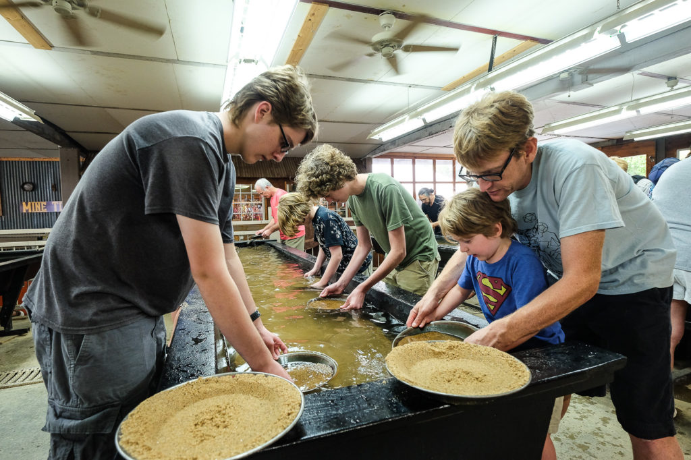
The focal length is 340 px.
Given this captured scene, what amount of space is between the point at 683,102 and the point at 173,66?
293 inches

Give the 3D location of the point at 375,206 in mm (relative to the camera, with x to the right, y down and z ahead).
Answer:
(228, -177, 2576)

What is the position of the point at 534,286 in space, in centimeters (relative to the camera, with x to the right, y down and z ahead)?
(75, 22, 135)

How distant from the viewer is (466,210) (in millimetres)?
1456

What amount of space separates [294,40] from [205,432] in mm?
4356

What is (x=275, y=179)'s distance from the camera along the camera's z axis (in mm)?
11414

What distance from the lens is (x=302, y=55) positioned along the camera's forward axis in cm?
443

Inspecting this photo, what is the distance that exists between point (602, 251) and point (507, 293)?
39 centimetres

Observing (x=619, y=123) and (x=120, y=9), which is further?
(x=619, y=123)

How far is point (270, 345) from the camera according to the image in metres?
1.55

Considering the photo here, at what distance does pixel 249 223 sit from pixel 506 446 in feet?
34.4

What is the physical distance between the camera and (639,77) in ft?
18.6

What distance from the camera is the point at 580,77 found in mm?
4668

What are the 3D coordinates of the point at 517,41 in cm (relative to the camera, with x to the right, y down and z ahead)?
(214, -234, 420)

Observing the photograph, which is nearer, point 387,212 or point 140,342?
point 140,342

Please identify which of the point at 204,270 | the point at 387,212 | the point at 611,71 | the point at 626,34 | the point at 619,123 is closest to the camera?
the point at 204,270

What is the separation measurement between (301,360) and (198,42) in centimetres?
401

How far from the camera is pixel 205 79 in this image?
5148 millimetres

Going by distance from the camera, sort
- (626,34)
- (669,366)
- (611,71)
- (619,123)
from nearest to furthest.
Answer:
(669,366)
(626,34)
(611,71)
(619,123)

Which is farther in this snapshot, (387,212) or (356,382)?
(387,212)

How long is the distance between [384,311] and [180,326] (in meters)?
1.24

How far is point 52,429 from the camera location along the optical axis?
982mm

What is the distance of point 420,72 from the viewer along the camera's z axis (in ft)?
16.8
